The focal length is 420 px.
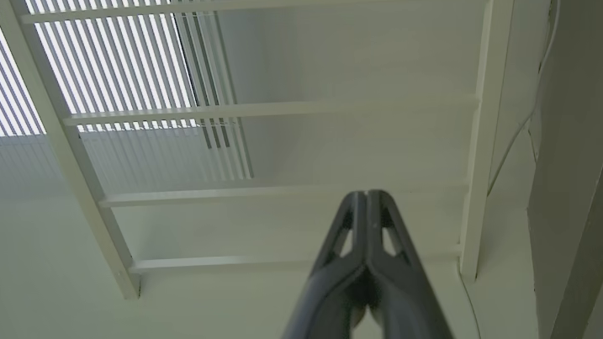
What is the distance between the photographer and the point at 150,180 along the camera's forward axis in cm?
111.4

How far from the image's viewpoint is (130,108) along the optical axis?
0.91 meters

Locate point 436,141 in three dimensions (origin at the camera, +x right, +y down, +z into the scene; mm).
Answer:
(343, -71, 1014)

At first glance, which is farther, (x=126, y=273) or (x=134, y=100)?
(x=126, y=273)

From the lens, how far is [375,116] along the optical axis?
1.00 m

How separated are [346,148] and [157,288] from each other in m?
0.61

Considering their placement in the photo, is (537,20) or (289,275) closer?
(537,20)

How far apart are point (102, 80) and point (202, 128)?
0.23 m

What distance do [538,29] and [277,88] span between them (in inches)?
23.95

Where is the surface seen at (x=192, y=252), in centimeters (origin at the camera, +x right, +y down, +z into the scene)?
(-28.1, 21.8, 112.3)

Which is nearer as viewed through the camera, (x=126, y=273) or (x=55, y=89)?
(x=55, y=89)

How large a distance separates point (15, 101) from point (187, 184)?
51.2 centimetres

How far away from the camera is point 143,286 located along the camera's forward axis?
1122 millimetres

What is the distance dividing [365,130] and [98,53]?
1.941 ft

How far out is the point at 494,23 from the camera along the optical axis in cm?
67.1

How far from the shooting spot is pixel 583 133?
2.308 ft

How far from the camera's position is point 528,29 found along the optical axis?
87.1cm

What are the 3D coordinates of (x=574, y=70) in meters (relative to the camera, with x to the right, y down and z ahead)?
(0.522, -0.191, 0.726)

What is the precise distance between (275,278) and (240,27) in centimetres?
60.9

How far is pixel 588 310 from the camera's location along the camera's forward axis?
815mm

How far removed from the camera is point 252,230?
111.1 centimetres
